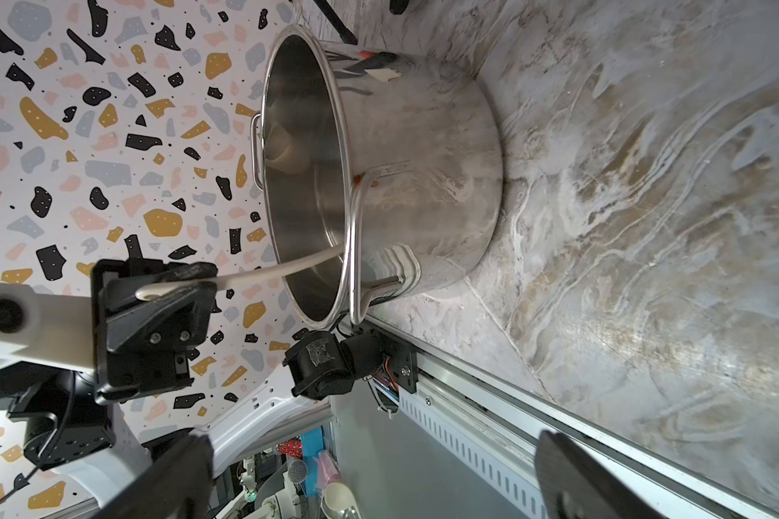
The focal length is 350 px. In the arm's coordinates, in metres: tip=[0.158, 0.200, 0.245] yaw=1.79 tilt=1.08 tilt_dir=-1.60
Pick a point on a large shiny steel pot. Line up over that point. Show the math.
Large shiny steel pot: at (379, 153)
Going straight down, the gripper lands at: (726, 296)
Gap right in the picture ≈ -0.154 m
Gap up in the picture ≈ 0.076 m
Picture right, in the arm's axes = (cos(yaw), sin(yaw)) = (cos(1.79), sin(1.79)) = (-0.217, 0.976)
Picture up, in the arm's axes = (-sin(yaw), cos(yaw)) = (-0.976, -0.217)
Move = gap right × picture right + gap up × picture up = -0.154 × (-0.217, 0.976) + 0.076 × (-0.976, -0.217) = (-0.041, -0.167) m
New position = tip + move = (0.158, 0.200) + (-0.041, -0.167) = (0.117, 0.033) m
Distance to move = √((-0.041)² + (-0.167)²) = 0.172 m
Lined up before the move (within 0.02 m)? 0.172 ≥ 0.02, so no
